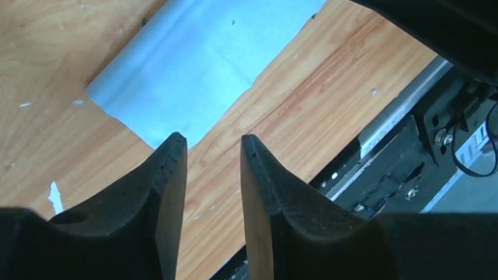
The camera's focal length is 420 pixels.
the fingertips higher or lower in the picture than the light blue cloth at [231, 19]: lower
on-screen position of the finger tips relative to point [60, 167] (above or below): above
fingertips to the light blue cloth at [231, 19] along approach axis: 7 cm
